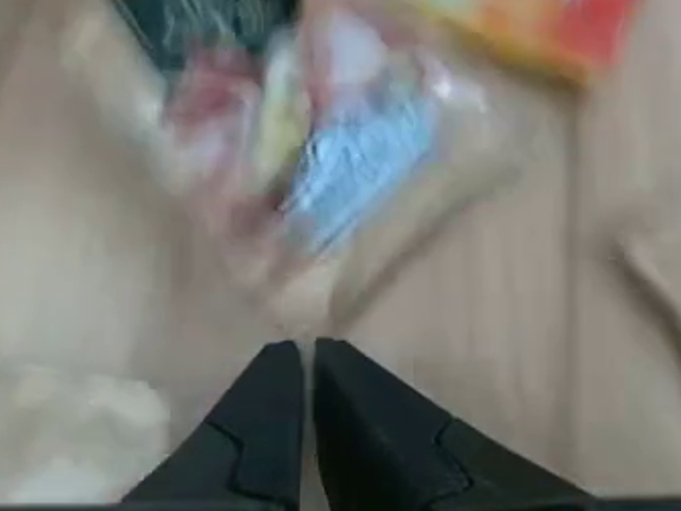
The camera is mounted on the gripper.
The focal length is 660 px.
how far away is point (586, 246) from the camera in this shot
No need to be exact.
About 12 centimetres
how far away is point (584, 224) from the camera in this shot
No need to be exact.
About 12 centimetres
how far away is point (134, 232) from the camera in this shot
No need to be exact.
About 11 centimetres
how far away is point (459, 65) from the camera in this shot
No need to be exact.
About 13 centimetres
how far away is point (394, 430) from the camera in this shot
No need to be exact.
About 7 centimetres
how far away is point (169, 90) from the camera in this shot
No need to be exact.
About 11 centimetres
